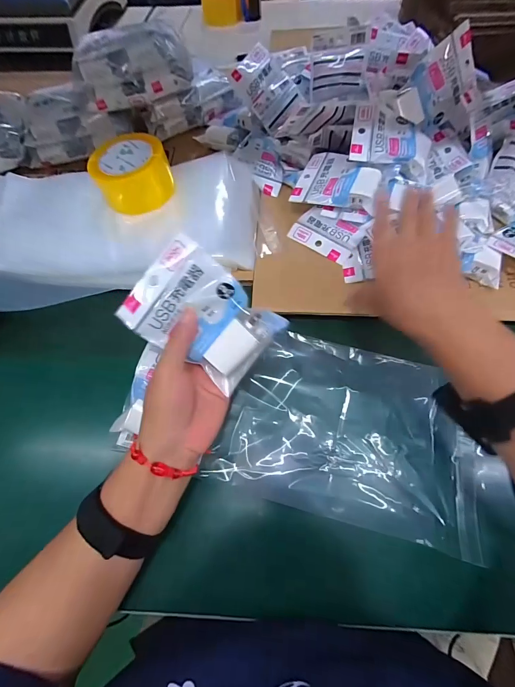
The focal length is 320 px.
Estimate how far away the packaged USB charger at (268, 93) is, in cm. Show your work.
Opposite edges: (243, 59), (288, 118)
Real size ≈ 12.4 cm
Size in pixels = √((288 - 243)² + (118 - 59)²) = 74 px
Distance = focal length × real size / size in pixels = 320 × 12.4 / 74 = 53.6 cm
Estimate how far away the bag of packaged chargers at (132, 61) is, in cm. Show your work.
Opposite edges: (77, 77), (187, 49)
Real size ≈ 18.0 cm
Size in pixels = √((187 - 77)² + (77 - 49)²) = 114 px
Distance = focal length × real size / size in pixels = 320 × 18.0 / 114 = 50.5 cm
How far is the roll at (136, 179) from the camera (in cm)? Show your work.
Opposite edges: (88, 174), (172, 175)
Real size ≈ 12.3 cm
Size in pixels = √((172 - 88)² + (175 - 174)²) = 84 px
Distance = focal length × real size / size in pixels = 320 × 12.3 / 84 = 46.9 cm
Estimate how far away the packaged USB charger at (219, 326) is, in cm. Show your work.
Opposite edges: (145, 272), (254, 362)
Real size ≈ 12.8 cm
Size in pixels = √((254 - 145)² + (362 - 272)²) = 141 px
Distance = focal length × real size / size in pixels = 320 × 12.8 / 141 = 29.0 cm
